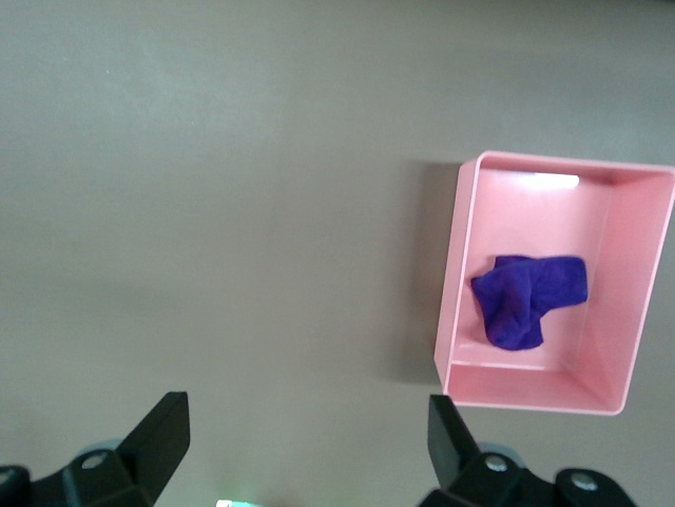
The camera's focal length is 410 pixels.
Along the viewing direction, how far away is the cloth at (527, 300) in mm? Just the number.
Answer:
571
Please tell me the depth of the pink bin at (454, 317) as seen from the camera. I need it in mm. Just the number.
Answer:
523
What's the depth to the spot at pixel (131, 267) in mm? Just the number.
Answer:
595
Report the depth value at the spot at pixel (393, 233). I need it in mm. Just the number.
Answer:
585
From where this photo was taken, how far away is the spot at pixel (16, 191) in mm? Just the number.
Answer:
573
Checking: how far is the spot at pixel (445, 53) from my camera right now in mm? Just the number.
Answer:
537
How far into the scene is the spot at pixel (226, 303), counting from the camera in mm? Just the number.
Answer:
605
